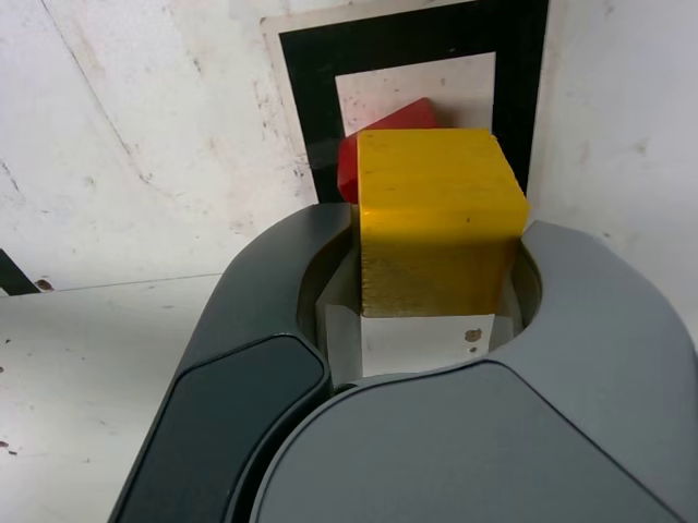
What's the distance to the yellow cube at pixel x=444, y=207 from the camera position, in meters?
I'd say 0.094 m.
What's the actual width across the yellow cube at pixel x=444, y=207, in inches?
Best guess: 1.4 in.
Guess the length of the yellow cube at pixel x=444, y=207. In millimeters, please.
I'd say 53 mm.
